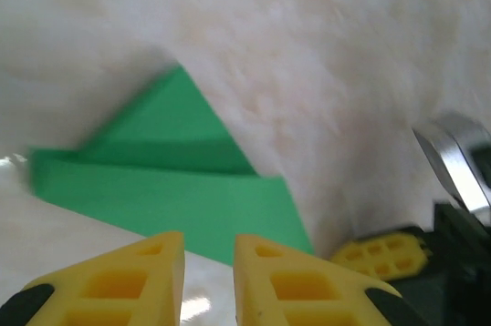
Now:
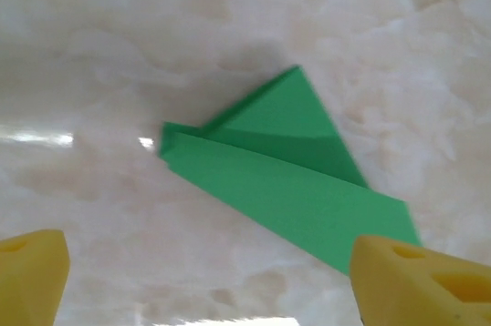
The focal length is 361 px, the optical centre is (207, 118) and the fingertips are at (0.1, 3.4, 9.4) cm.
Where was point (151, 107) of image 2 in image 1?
[13, 128]
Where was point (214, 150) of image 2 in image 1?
[94, 174]
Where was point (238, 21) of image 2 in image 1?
[114, 14]
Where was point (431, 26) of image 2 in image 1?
[306, 10]
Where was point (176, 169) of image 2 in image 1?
[55, 201]
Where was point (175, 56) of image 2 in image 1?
[42, 63]
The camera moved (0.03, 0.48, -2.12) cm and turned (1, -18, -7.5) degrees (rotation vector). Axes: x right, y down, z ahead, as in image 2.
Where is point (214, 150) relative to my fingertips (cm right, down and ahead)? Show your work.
Same point in image 1: (94, 174)
Lens distortion: small
With the camera's turn undone = (94, 174) rotated by (-1, 18, 7.5) degrees = (204, 170)
Shift in y = 170 - 150 = 20 px
Pixels from centre = 170 - 118 = 52 px
Depth = (focal length * move down - pixels from centre * move ahead) / shift = (361 * 0.48 - 52 * (-2.12)) / 20 = (173.28 - (-110.24)) / 20 = 283.52 / 20 = 14.2 cm
Right of the camera = (x - centre x) * depth / focal length = (214 - 207) * 14.2 / 361 = 0.3 cm
Down from the camera = (y - centre y) * depth / focal length = (150 - 118) * 14.2 / 361 = 1.3 cm
From the fingertips = (right, down, depth) - fingertips = (0.3, 1.3, 14.2) - (0.1, 3.4, 9.4) = (0.2, -2.1, 4.8) cm
Would the fingertips close on that exact spot? no
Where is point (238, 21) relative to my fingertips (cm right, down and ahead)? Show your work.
Same point in image 1: (114, 14)
Lens distortion: small
With the camera's turn undone = (114, 14) rotated by (-1, 18, 7.5) degrees = (243, 20)
Shift in x = 243 - 238 = 5 px, too small to triangulate
Estimated depth ≈ 17.4 cm
Right of the camera = (x - centre x) * depth / focal length = (238 - 207) * 17.4 / 361 = 1.5 cm
Down from the camera = (y - centre y) * depth / focal length = (21 - 118) * 17.4 / 361 = -4.7 cm
From the fingertips = (right, down, depth) - fingertips = (1.5, -4.7, 17.4) - (0.1, 3.4, 9.4) = (1.4, -8.1, 8.0) cm
Would the fingertips close on that exact spot? no
